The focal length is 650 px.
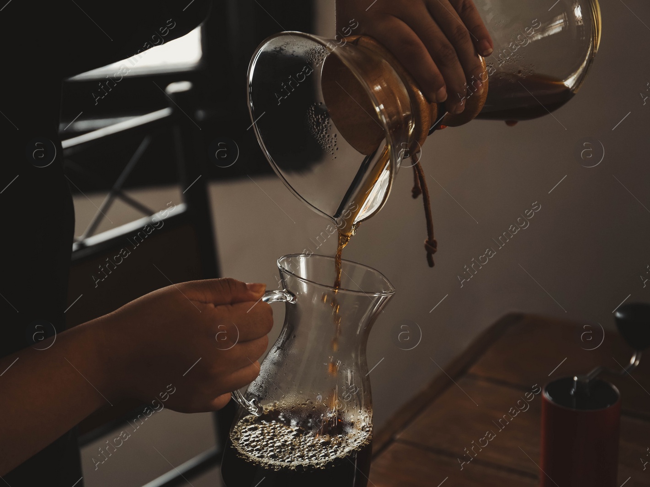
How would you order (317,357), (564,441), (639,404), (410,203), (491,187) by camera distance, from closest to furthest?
1. (317,357)
2. (564,441)
3. (639,404)
4. (410,203)
5. (491,187)

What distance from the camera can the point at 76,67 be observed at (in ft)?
2.06

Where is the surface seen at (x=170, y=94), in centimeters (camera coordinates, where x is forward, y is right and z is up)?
(88, -21, 20)

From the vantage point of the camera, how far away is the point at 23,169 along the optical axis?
575mm

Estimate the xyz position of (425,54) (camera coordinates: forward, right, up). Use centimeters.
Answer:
(50, 8, 14)

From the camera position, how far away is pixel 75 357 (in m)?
0.49

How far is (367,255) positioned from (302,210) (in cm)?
26

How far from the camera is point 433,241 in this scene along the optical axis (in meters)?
0.65

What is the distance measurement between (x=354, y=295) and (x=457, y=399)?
537 millimetres

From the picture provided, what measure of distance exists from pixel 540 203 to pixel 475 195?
0.22 m

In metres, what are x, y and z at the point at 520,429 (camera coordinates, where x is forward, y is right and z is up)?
(0.88, 0.26, -0.25)

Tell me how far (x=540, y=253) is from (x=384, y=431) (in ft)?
4.08

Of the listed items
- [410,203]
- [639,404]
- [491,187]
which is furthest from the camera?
[491,187]

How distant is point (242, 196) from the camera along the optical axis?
107cm

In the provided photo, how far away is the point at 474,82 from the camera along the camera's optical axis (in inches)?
21.1

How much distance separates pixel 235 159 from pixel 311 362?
60cm

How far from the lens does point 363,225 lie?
4.49ft

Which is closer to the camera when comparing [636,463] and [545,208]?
[636,463]

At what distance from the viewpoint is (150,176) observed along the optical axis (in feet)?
3.07

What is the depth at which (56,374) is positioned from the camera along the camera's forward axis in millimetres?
487

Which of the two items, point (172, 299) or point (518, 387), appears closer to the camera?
point (172, 299)

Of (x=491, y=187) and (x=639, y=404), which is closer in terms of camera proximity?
(x=639, y=404)

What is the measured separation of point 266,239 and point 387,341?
538mm
